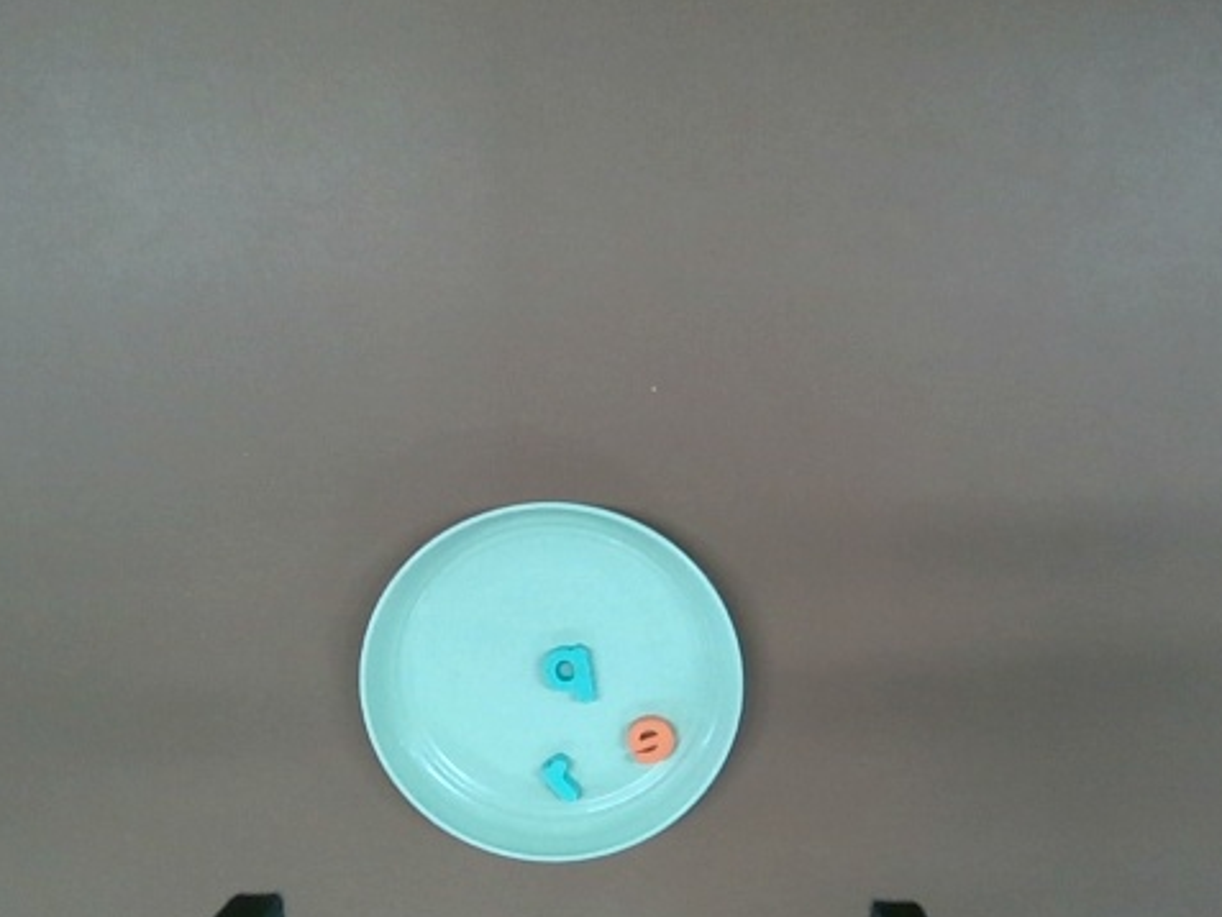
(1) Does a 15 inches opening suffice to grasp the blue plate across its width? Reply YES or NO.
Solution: YES
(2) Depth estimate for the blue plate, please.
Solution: approximately 21 inches
